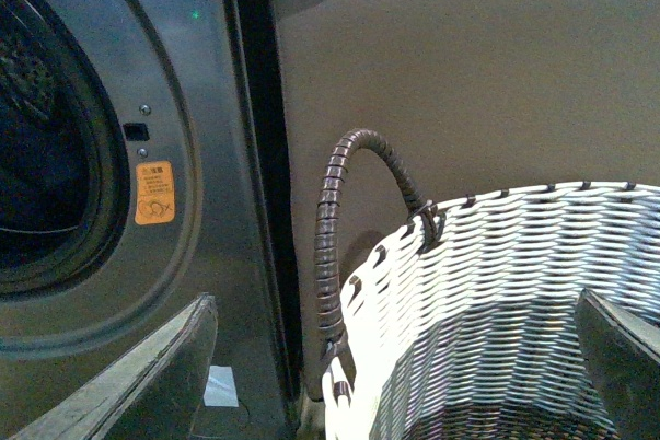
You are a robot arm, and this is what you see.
How far forward, along the gripper's axis, is the dark handle seen at (332,325) from the tips of the jaws?
Answer: 74 mm in the pointing direction.
How much do the fingers need to go left or right to get in line with the washing machine seen at (135,212)?
Answer: Roughly 209 mm to the left.
Along the tool's pointing axis, how far past the tip is the washing machine seen at (135,212)?
Answer: Around 269 mm forward.
from the fingertips, is the woven basket seen at (453,320) under 170 mm away
(yes/no)
Answer: no
Looking at the image, how far left or right of the fingertips is the dark handle seen at (332,325)?
Answer: 17 mm to the left or so.
